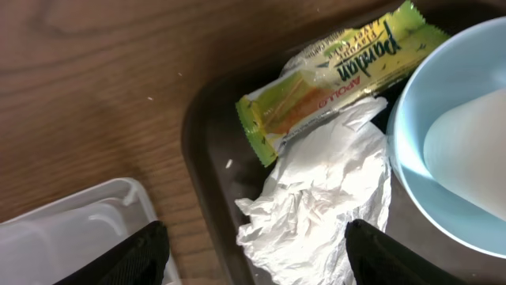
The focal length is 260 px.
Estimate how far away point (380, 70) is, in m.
0.163
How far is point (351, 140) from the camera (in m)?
0.152
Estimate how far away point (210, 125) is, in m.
0.195
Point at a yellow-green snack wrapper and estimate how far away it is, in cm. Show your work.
Location: (353, 62)
Edge pixels: (245, 132), (423, 19)
Apparent size = √((423 - 245)² + (132 - 19)²) = 211 px
Physical size ≈ 13.4 cm
Depth = focal length × physical size / apparent size = 260 × 13.4 / 211 = 16.5 cm
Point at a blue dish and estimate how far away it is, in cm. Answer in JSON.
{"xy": [432, 96], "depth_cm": 16.3}
